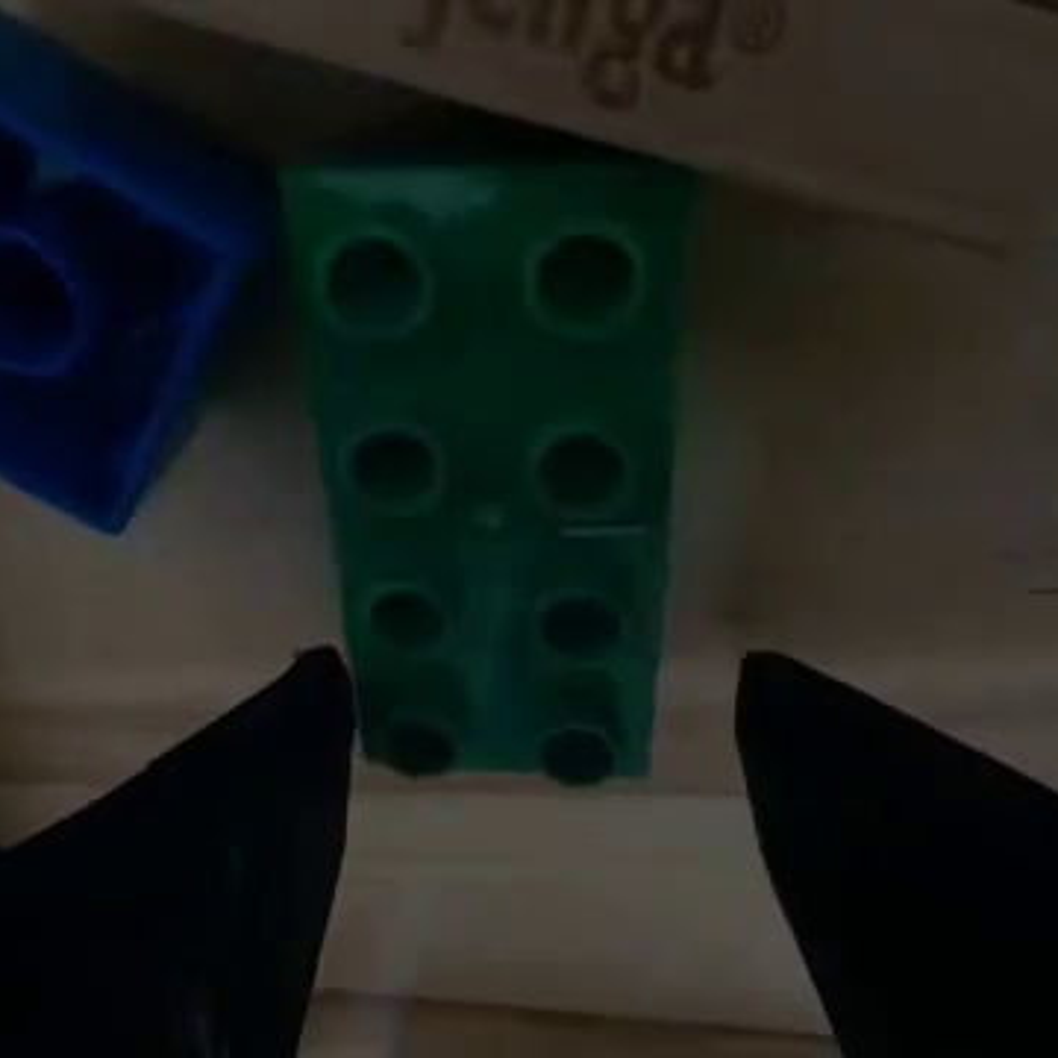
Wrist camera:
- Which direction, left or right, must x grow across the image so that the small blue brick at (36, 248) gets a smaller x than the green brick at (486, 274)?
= right
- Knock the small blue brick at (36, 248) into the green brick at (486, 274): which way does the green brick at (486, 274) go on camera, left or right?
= right
